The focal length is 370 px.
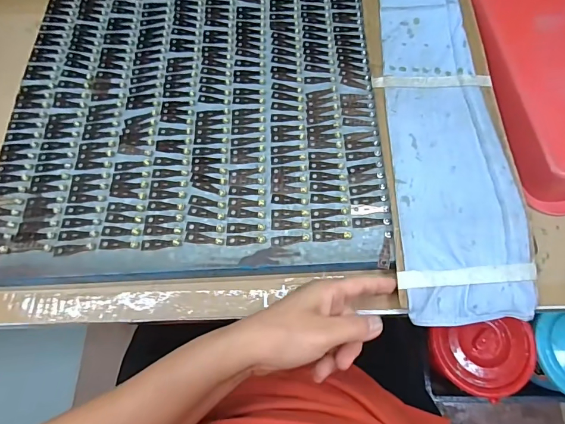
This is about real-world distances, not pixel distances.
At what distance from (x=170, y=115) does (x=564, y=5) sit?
46.1cm

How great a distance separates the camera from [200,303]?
347 millimetres

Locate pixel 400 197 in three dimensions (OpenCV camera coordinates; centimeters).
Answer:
(10.7, -1.3, 33.0)

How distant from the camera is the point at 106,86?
42.1cm

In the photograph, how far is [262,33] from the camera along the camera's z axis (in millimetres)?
437

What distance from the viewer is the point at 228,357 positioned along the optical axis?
25.3 cm

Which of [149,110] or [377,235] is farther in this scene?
[149,110]

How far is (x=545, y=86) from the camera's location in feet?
1.21

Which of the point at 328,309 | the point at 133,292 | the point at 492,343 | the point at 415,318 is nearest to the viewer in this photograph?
the point at 328,309

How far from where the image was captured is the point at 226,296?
13.63 inches

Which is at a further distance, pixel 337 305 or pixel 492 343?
pixel 492 343

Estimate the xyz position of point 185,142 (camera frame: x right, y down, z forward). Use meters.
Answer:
(-0.096, -0.070, 0.386)

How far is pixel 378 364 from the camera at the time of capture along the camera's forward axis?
0.47m

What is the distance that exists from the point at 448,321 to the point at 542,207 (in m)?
0.16

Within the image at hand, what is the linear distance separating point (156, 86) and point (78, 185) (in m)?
0.13

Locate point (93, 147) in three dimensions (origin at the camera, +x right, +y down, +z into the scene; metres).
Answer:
(-0.185, -0.064, 0.390)

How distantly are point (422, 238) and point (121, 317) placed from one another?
0.892ft

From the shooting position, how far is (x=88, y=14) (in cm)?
46.2

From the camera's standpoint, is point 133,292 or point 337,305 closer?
point 337,305

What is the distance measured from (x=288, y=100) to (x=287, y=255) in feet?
0.56

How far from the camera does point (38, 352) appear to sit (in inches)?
60.27

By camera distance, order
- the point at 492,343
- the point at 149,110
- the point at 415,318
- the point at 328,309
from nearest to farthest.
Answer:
1. the point at 328,309
2. the point at 415,318
3. the point at 149,110
4. the point at 492,343

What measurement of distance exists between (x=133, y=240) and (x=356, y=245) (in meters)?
0.20
